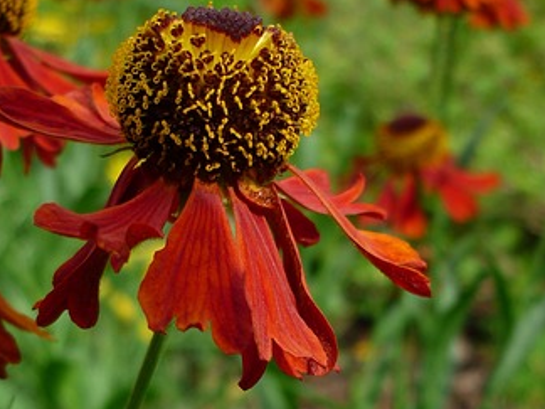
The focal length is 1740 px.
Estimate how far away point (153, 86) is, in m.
0.17
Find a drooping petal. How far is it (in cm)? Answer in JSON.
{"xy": [280, 298], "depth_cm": 16.8}
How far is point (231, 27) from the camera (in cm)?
17.1
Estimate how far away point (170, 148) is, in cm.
16.9
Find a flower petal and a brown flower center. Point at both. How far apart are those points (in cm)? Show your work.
Flower petal: pixel (199, 275), depth ≈ 16.3 cm
Brown flower center: pixel (212, 96), depth ≈ 16.9 cm
Offset in the image plane ≈ 1.8 cm
Depth offset = 16.9 - 16.3 = 0.6 cm
Total distance = √(offset in the image plane² + depth offset²) = √(1.8² + 0.6²) = 1.9 cm
